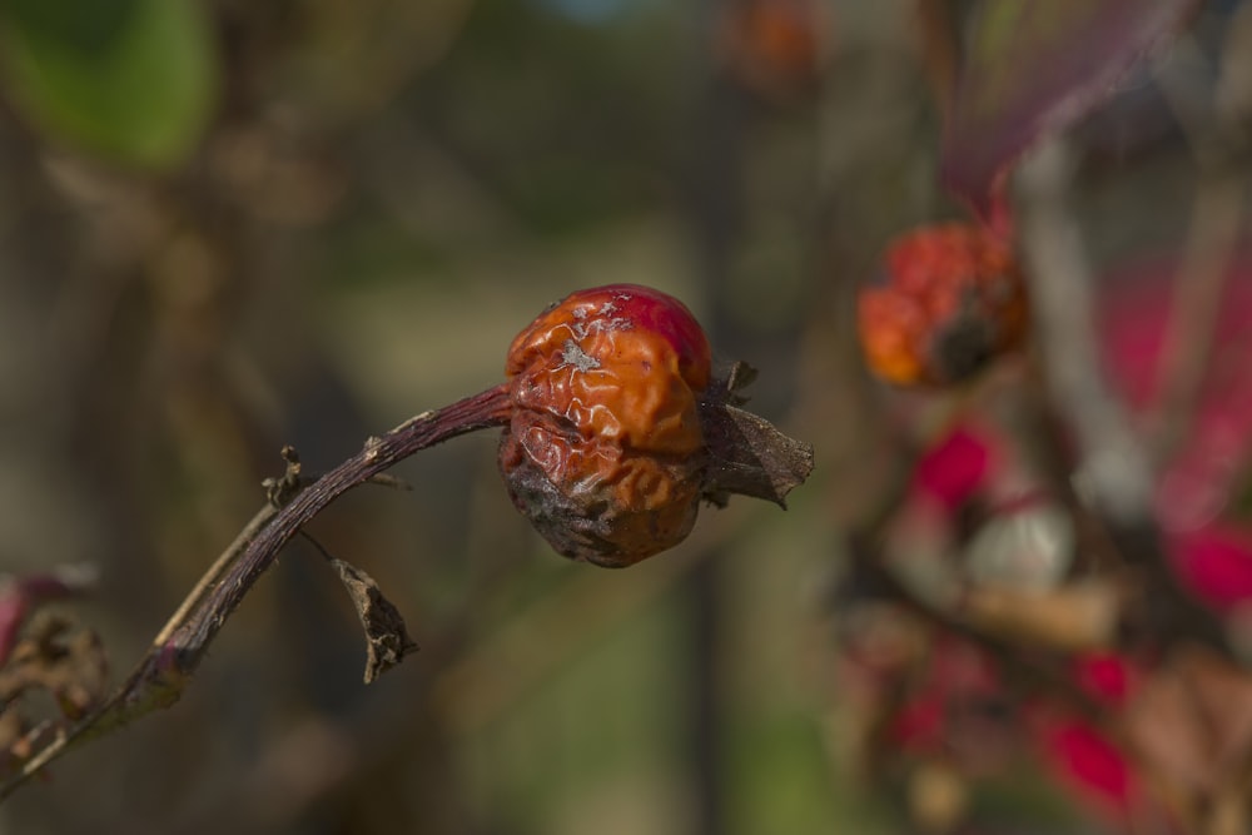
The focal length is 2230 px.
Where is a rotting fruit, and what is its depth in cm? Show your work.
Position in the image: (607, 425)
Opposite edges: (602, 565), (615, 284)
Size in pixels = sqrt((615 - 602)^2 + (565 - 284)^2) = 281 px
Real size ≈ 1.4 cm
Distance from the camera = focal length * real size / size in pixels = 2230 * 1.4 / 281 = 11.1 cm
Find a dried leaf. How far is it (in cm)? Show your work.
Position in the image: (1048, 615)
Opposite edges: (963, 610), (1116, 619)
Size in pixels = sqrt((1116 - 963)^2 + (619 - 610)^2) = 153 px
Real size ≈ 1.1 cm
Distance from the camera = focal length * real size / size in pixels = 2230 * 1.1 / 153 = 16.0 cm
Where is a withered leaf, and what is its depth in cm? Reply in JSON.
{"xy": [376, 621], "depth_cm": 10.9}
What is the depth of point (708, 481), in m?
0.115
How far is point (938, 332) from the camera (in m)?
0.138
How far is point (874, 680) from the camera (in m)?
0.181
